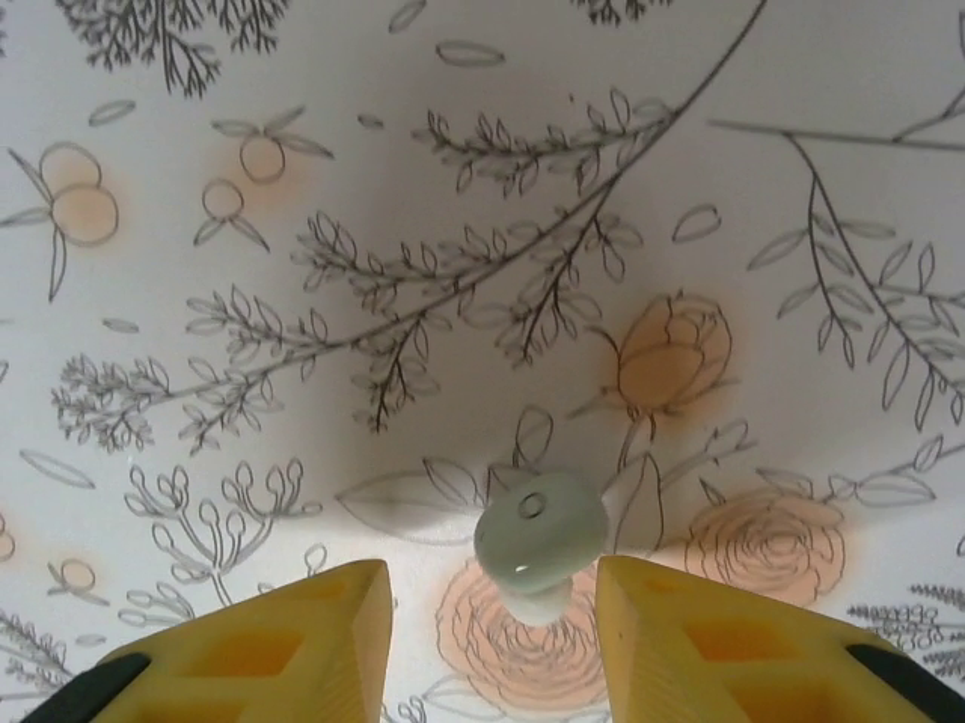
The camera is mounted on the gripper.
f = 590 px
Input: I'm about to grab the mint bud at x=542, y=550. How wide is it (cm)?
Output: 1.7 centimetres
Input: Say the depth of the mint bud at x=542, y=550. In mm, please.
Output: 89 millimetres
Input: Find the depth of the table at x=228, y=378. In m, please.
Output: 0.097 metres
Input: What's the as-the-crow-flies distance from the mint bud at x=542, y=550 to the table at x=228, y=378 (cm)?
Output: 5.8 centimetres
